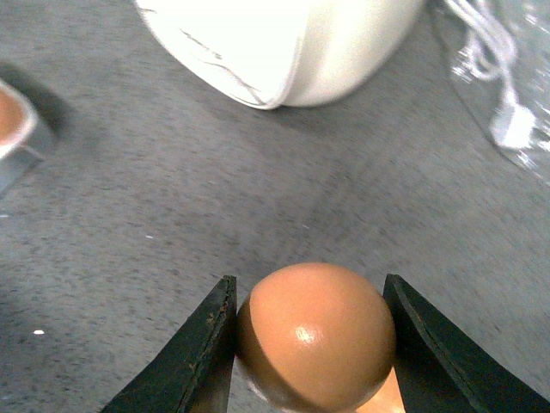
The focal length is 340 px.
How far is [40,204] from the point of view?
255 mm

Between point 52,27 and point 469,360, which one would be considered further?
point 52,27

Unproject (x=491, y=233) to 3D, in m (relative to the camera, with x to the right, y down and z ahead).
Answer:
(0.176, 0.019, 0.277)

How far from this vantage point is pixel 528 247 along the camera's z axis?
0.904 feet

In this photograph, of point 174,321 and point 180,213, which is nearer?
point 174,321

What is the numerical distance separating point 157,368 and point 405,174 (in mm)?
270

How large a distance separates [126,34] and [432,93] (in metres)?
0.297

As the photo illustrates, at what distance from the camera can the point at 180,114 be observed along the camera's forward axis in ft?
0.965

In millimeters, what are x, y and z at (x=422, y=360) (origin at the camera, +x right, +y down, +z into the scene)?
(32, 33, 75)

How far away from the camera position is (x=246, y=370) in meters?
0.086

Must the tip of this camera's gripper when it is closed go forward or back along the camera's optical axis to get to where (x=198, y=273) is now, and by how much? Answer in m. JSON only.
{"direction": "forward", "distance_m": 0.146}

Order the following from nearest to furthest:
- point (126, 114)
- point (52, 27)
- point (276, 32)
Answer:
1. point (276, 32)
2. point (126, 114)
3. point (52, 27)

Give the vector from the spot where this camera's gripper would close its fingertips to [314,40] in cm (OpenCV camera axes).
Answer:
(1.5, -12.3, 10.0)

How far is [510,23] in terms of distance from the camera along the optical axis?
1.069 ft

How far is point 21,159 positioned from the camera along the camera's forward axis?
0.800 feet

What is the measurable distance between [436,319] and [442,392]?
0.053 feet

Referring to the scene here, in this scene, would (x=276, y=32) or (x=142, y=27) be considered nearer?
(x=276, y=32)

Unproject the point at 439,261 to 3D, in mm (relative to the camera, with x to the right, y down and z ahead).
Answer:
(127, 40, 265)

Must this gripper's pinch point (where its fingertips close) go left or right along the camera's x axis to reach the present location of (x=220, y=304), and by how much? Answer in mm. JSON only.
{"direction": "left", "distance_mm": 21}

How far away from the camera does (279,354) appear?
79mm

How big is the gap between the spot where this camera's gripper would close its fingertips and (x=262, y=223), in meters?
0.165

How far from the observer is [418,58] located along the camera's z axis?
0.342 m

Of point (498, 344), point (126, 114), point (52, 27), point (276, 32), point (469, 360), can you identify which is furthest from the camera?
point (52, 27)

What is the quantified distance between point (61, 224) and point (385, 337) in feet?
0.822

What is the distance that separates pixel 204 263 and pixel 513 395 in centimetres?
21.1

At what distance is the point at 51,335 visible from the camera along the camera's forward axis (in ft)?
0.731

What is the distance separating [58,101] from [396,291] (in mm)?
316
